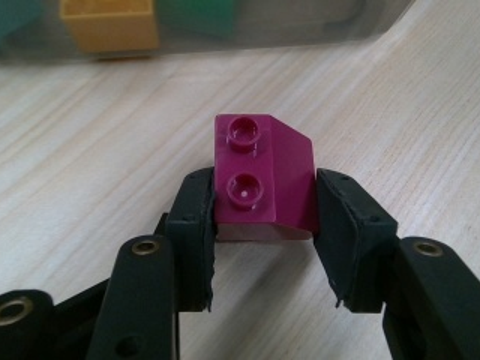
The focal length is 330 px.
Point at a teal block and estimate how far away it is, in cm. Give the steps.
Location: (204, 17)
Edges: (159, 18), (233, 18)
Size in the image = 233 - 159 = 74 px
Physical size ≈ 2.8 cm
Depth = focal length · physical size / size in the image = 330 · 2.8 / 74 = 12.5 cm
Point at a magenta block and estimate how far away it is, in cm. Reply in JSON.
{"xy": [266, 210], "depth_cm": 7.9}
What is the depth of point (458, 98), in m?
0.142
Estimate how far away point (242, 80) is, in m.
0.139
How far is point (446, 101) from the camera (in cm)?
14.1
